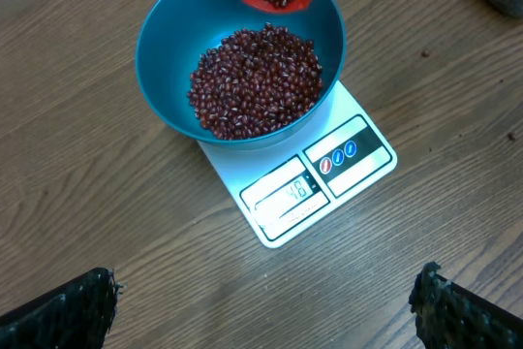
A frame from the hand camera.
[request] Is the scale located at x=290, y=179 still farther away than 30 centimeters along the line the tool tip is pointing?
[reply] No
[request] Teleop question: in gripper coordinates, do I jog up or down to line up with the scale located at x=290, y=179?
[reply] Down
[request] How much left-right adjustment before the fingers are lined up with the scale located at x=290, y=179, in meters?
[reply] Right by 0.021 meters
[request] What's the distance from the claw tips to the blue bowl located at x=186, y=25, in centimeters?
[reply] 27.5 centimeters
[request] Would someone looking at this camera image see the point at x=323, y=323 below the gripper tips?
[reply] Yes
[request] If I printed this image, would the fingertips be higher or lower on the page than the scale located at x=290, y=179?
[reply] Lower
